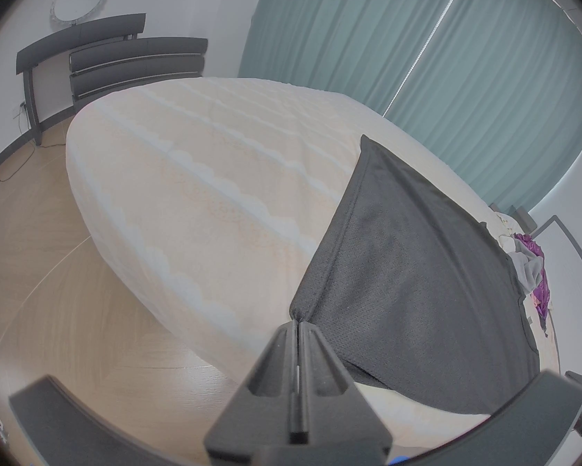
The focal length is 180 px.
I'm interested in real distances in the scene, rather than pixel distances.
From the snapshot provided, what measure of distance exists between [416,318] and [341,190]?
0.474ft

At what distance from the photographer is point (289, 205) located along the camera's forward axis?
0.149 metres

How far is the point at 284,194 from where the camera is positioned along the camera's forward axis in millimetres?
155

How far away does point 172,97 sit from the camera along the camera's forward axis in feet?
0.712

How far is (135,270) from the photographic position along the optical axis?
0.370 feet

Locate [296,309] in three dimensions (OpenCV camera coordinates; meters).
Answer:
(0.003, 0.045, 0.101)

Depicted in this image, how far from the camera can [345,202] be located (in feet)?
0.575

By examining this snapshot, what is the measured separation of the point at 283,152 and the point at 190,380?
0.533 m

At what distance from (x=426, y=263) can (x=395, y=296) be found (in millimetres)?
75

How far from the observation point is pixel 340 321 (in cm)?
10.3

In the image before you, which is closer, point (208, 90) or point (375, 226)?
point (375, 226)

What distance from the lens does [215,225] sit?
0.387ft

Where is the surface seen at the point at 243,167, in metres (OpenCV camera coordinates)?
(-0.044, -0.061, 0.159)

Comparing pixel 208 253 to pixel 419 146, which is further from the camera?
pixel 419 146

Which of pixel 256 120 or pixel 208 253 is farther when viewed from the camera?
pixel 256 120

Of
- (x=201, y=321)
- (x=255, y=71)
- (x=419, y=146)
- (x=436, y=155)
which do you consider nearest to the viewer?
(x=201, y=321)

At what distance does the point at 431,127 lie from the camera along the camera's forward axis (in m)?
1.076

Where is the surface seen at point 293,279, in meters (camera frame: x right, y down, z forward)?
(0.001, 0.029, 0.112)

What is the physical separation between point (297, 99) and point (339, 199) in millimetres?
403

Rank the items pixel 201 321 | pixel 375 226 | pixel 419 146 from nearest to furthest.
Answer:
pixel 201 321 → pixel 375 226 → pixel 419 146

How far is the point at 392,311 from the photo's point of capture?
11.6 centimetres

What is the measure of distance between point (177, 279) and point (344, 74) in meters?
1.830

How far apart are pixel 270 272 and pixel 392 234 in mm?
132
